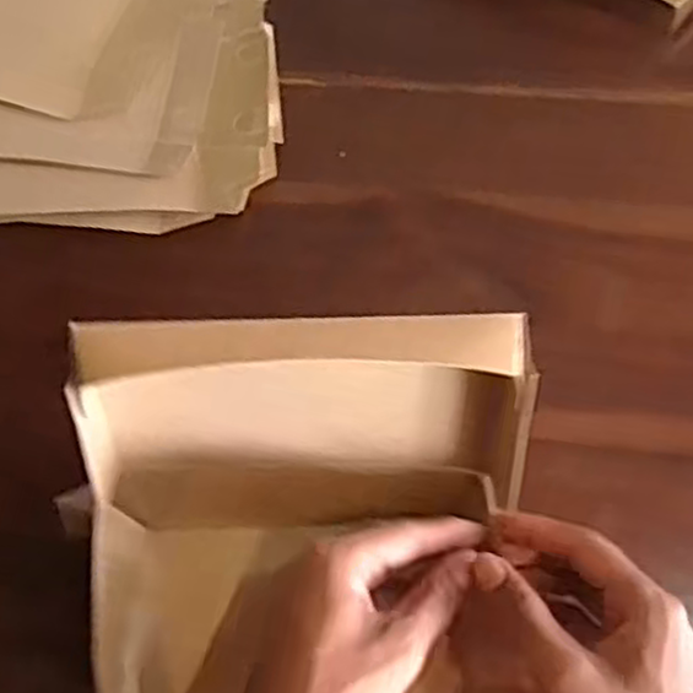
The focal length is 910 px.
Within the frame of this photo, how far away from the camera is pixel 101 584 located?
16.78 inches

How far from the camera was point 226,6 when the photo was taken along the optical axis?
0.619m

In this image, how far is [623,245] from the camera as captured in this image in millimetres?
529

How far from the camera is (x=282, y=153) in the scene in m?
0.579

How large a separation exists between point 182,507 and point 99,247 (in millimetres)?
170

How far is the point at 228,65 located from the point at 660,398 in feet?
1.118

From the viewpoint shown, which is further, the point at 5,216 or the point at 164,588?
the point at 5,216

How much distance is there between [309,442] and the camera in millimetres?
440

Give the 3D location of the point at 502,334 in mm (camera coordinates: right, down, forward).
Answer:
(62, -5, 368)

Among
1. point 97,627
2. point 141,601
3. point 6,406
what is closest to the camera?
point 97,627

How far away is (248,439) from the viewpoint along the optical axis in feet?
1.435

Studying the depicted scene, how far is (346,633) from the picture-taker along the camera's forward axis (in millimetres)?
375

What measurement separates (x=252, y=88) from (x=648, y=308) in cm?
28.1

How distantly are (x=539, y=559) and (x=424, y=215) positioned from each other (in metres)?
0.219

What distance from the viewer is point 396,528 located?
1.395 ft

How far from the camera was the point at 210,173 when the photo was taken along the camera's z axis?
0.558m

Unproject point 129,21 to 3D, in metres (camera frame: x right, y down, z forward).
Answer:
(-0.152, -0.228, 0.620)

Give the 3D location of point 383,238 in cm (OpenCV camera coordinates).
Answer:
(2.2, -6.7, 55.9)

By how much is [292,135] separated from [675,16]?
301mm

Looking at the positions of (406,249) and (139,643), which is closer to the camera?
(139,643)

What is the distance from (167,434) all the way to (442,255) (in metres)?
0.212

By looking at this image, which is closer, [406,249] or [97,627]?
[97,627]

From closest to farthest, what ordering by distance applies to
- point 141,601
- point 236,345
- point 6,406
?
1. point 236,345
2. point 141,601
3. point 6,406
